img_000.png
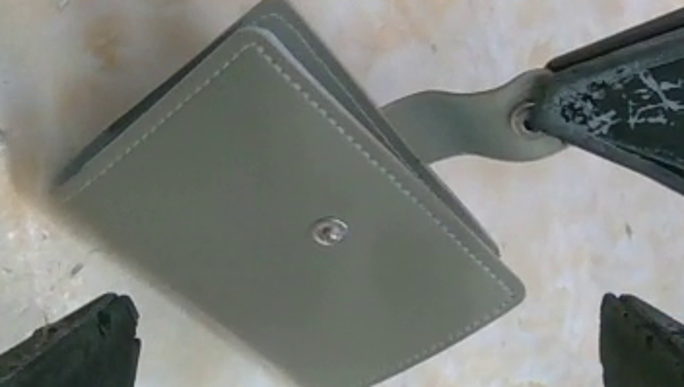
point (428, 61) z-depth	318 mm
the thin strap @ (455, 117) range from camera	197 mm
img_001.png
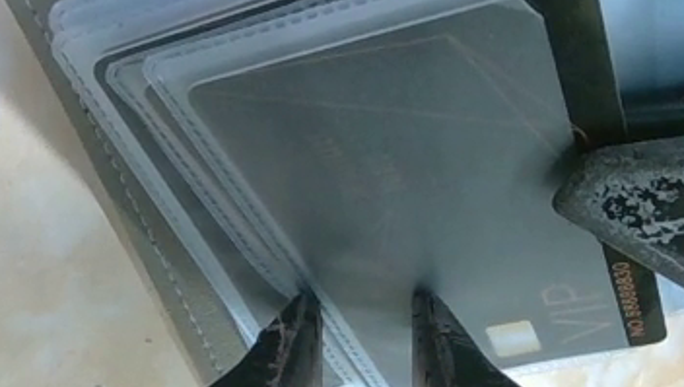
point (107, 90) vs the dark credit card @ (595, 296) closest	point (107, 90)
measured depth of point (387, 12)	104 mm
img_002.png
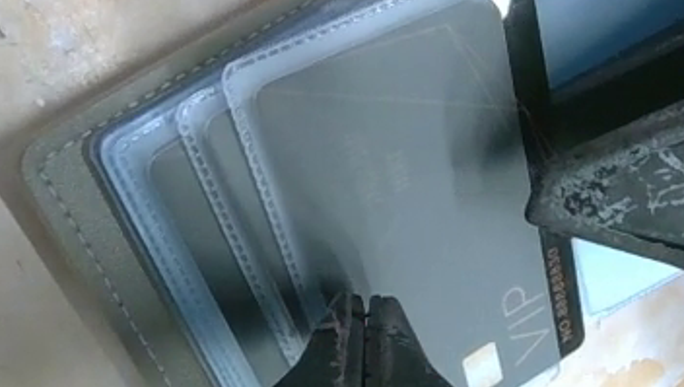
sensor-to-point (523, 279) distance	168 mm
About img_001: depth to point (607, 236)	116 mm
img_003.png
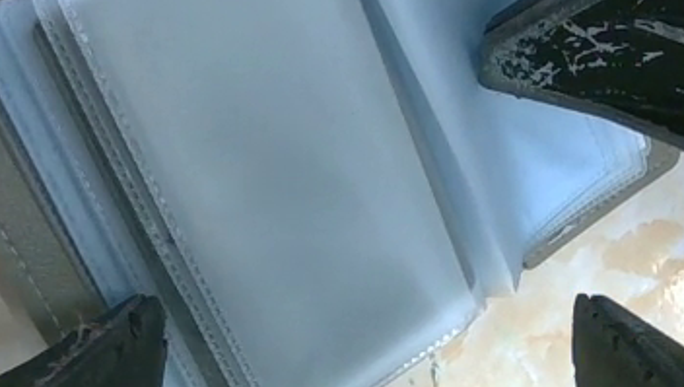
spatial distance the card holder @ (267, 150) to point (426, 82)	37 mm
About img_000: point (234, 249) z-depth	212 mm
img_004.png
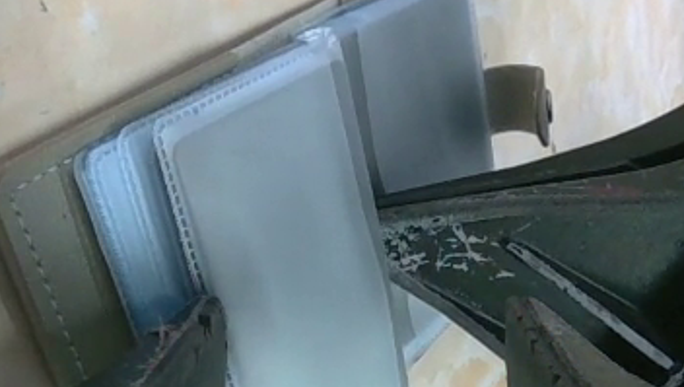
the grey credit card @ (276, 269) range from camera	169 mm
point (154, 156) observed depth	144 mm
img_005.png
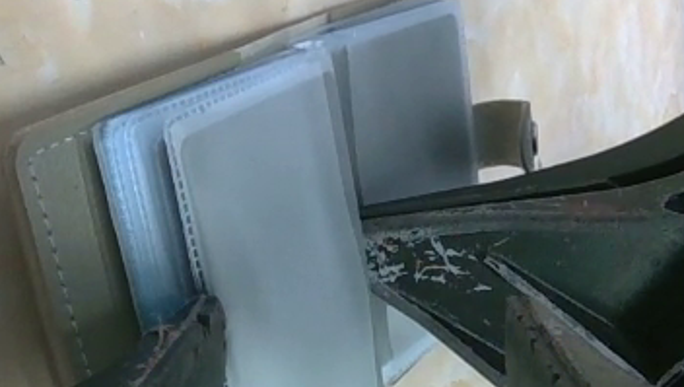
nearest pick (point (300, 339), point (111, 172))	point (111, 172)
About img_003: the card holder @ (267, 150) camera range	158 mm
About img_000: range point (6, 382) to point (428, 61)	240 mm
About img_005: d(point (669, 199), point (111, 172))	117 mm
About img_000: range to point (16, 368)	106 mm
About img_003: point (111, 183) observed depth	148 mm
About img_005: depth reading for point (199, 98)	151 mm
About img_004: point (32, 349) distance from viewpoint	134 mm
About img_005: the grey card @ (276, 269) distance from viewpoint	171 mm
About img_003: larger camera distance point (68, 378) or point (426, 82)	point (426, 82)
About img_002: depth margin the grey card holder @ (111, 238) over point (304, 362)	23 mm
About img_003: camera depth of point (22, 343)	151 mm
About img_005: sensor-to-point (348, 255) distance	191 mm
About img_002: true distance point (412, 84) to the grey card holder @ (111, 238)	56 mm
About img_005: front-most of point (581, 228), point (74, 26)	point (74, 26)
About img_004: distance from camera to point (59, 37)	136 mm
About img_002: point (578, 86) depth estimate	158 mm
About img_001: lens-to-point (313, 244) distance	138 mm
